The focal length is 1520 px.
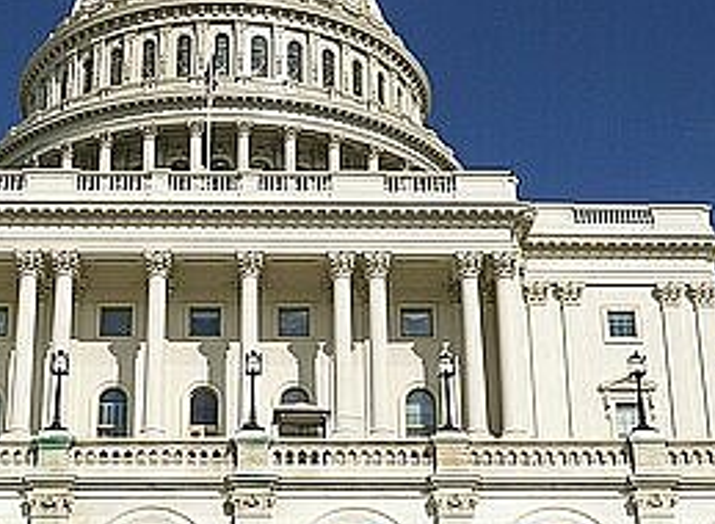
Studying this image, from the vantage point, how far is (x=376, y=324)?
7279 centimetres

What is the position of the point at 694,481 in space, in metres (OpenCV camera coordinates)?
(9.49, 6.20, 43.50)

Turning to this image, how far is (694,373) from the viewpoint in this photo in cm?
7589

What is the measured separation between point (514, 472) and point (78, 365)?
34872 mm

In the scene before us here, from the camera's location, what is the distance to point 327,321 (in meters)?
75.2

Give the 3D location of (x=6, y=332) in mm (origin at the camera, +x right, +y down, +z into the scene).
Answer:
(-17096, 3435, 73602)

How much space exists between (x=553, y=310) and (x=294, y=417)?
52.0 feet

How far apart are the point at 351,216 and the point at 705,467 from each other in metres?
33.2

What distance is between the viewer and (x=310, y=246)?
7411 cm

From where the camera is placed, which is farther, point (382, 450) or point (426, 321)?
point (426, 321)

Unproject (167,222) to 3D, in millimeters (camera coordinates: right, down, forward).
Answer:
(-9280, -1946, 73917)

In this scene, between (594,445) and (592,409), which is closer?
(594,445)

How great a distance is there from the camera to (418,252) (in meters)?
74.2

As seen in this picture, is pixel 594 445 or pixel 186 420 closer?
pixel 594 445

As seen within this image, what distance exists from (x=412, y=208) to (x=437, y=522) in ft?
111

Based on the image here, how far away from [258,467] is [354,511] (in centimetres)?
293

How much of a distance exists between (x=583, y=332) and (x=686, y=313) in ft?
17.3

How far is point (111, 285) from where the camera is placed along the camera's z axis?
74.9m

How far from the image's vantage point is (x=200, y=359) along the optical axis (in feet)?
242

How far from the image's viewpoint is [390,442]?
142 ft

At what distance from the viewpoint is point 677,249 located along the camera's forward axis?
79144mm
